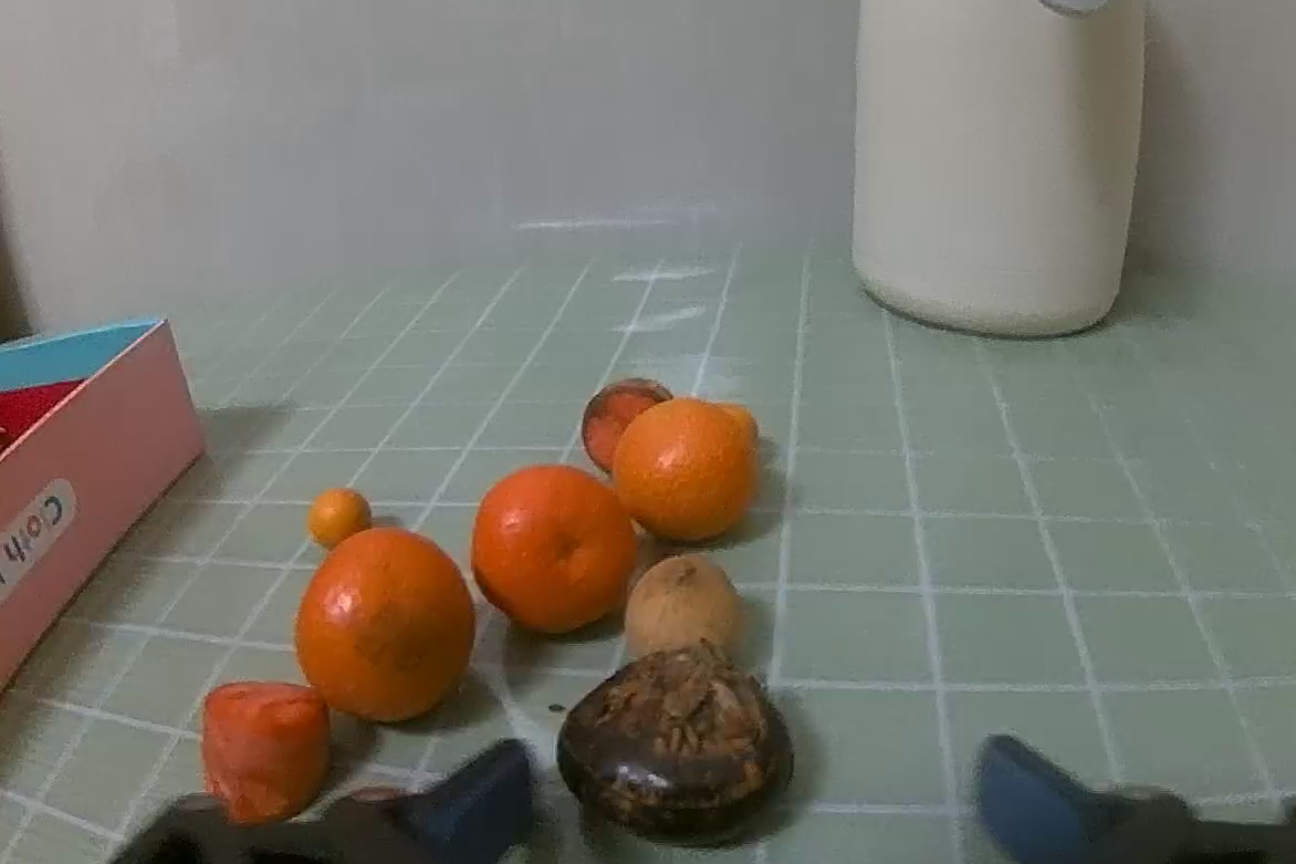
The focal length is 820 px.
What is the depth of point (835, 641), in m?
0.195
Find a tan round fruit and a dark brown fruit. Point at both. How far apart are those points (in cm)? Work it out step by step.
Tan round fruit: at (682, 606), depth ~ 17.1 cm
Dark brown fruit: at (675, 761), depth ~ 14.0 cm
Gap in the image plane ~ 2.5 cm
Depth gap = 17.1 - 14.0 = 3.1 cm
Distance = sqrt(gap in the image plane**2 + depth gap**2) = sqrt(2.5**2 + 3.1**2) = 4.0 cm
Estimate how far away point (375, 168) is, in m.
0.436
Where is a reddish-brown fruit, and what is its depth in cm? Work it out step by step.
Position in the image: (619, 409)
Edges: (586, 453), (648, 379)
Apparent size = sqrt((648 - 586)**2 + (453 - 379)**2) = 97 px
Real size ~ 2.9 cm
Depth = focal length * real size / apparent size = 820 * 2.9 / 97 = 24.5 cm
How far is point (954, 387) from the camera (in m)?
0.298
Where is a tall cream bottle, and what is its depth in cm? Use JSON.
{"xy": [995, 83], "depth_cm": 26.8}
